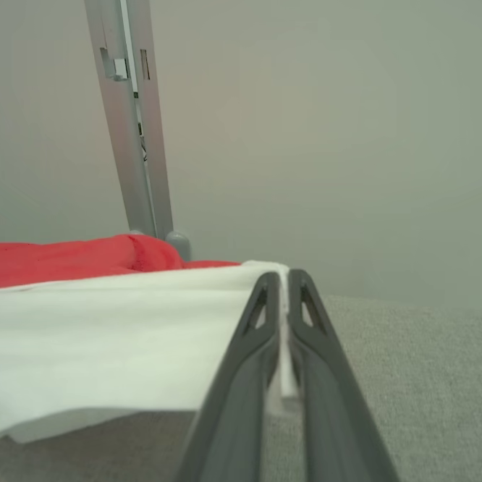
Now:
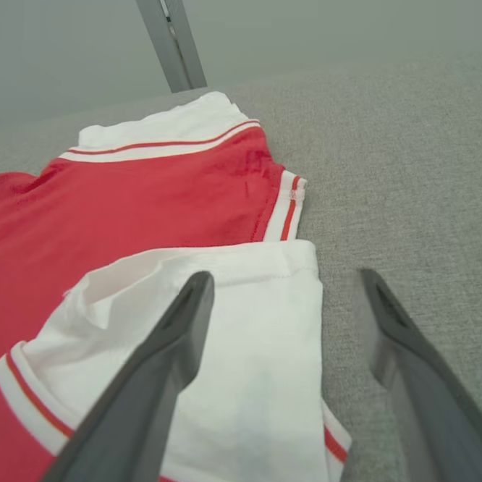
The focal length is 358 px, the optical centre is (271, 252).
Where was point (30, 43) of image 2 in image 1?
out of view
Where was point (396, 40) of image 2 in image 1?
[399, 230]
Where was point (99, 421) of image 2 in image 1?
on the gripper
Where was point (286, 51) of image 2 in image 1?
[272, 210]
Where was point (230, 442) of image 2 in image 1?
out of view
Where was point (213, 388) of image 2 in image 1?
out of view
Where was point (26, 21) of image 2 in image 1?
out of view
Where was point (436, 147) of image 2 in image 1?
out of view
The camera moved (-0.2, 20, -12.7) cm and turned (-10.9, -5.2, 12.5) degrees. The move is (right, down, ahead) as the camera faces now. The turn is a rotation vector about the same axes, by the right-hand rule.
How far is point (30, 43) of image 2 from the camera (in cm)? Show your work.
In image 1: out of view, so can't triangulate
Depth by eye ≈ 64.0 cm
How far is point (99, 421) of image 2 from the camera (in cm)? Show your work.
In image 1: it moves with the camera, so can't triangulate
Depth by eye ≈ 6.2 cm
